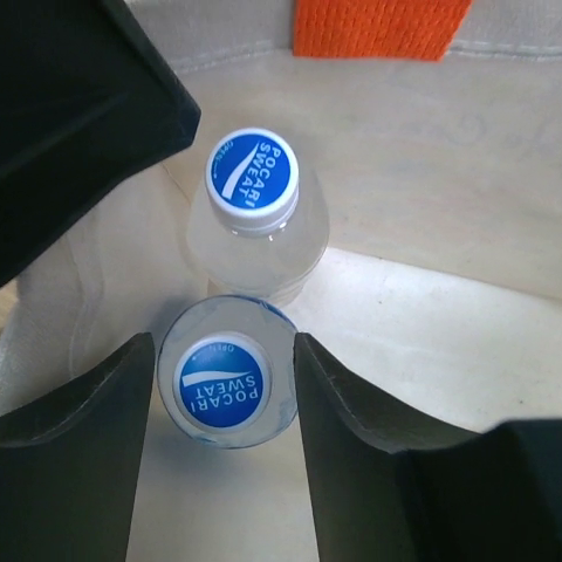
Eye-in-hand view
the cap @ (252, 164) lateral offset from the jaws: Right: 0.010 m.
side offset from the gripper to the canvas bag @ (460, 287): Right: 0.167 m.
sideways alignment to the blue-capped bottle @ (259, 213): Right: 0.012 m.
the cap @ (252, 164) depth along approach from the gripper tips: 0.036 m.
